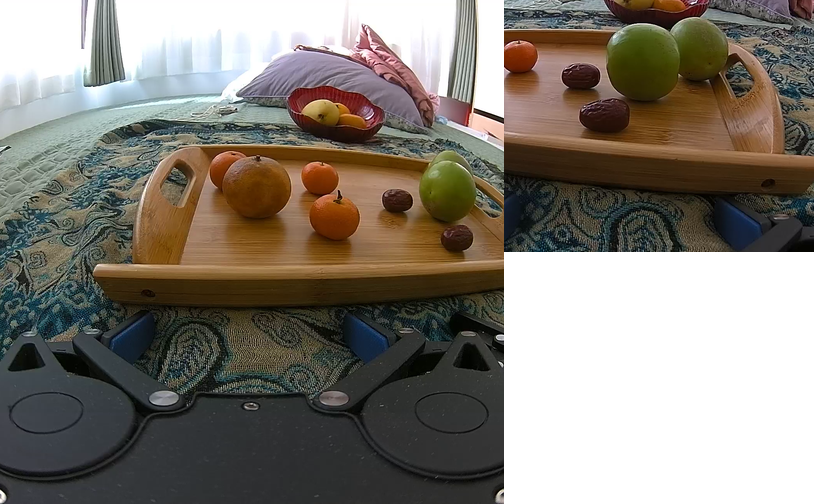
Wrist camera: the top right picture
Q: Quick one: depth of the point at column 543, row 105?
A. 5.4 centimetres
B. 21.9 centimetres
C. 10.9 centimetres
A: B
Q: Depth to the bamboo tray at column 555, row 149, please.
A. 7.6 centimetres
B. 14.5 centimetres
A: B
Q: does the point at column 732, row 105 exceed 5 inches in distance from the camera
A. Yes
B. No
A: A
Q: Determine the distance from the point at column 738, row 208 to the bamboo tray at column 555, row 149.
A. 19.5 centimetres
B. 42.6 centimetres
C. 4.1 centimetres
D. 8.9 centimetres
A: D
